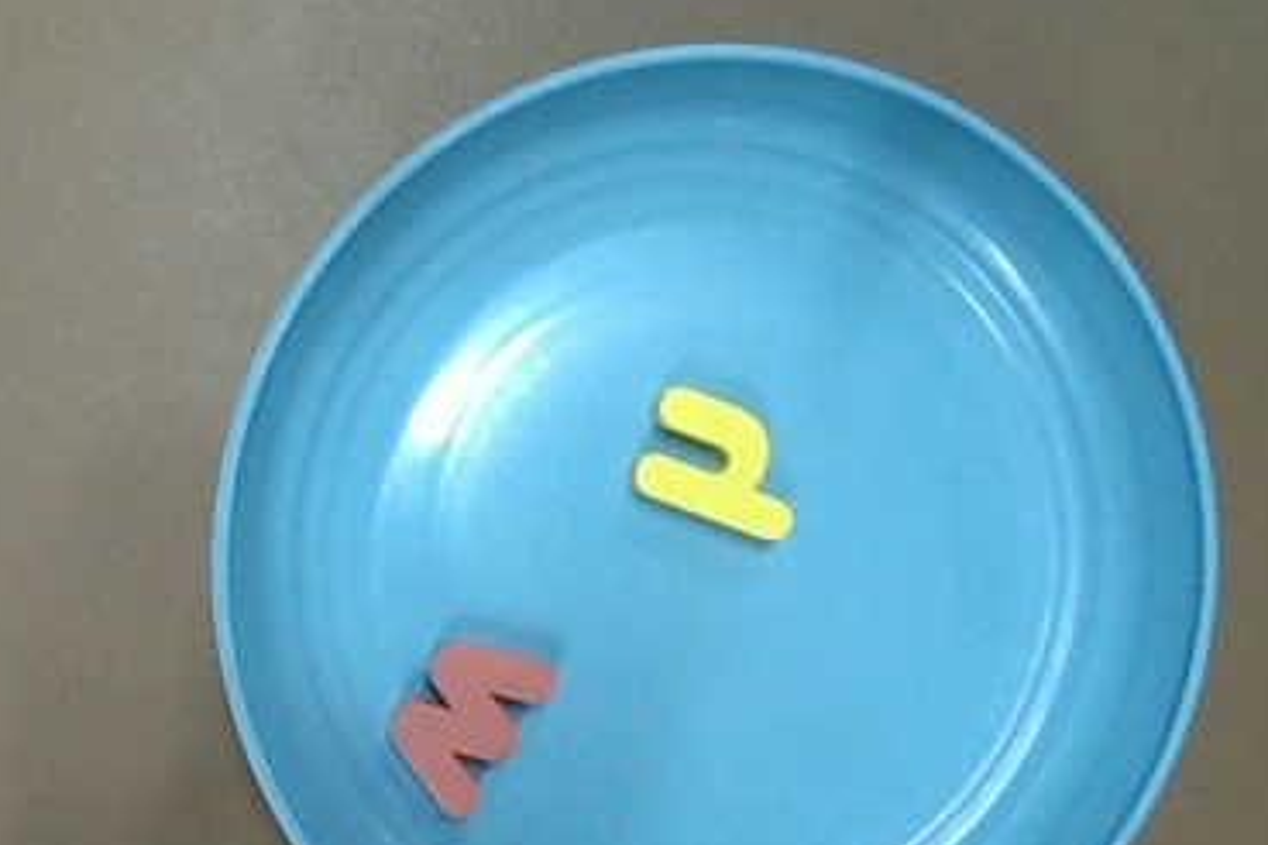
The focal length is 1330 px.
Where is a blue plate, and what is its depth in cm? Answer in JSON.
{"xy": [1087, 695], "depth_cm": 27.3}
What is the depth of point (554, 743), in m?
0.27
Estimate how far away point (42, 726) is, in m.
0.27
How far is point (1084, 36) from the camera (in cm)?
28.6
